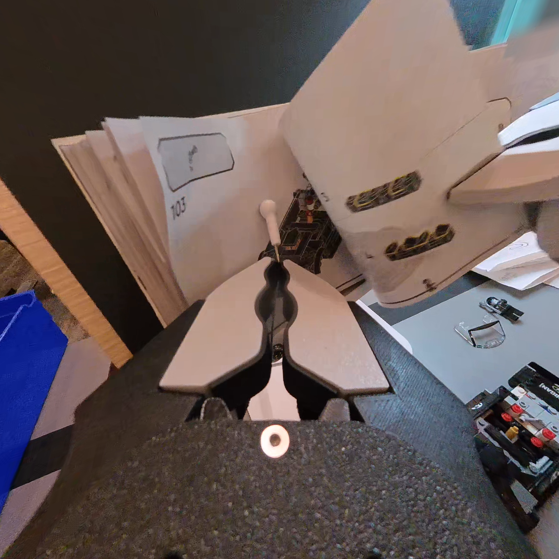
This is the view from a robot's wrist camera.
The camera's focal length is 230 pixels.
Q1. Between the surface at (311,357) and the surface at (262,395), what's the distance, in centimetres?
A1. My estimate is 24.8 centimetres.

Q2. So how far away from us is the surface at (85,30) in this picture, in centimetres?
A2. The depth is 8.2 centimetres.

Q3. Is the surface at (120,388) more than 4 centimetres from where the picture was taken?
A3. Yep.

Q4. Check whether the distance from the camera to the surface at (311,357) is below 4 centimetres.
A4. Nope.

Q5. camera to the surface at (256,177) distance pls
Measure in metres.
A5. About 0.116 metres from the camera.

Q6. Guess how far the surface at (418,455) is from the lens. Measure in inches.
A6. About 1.9 inches.

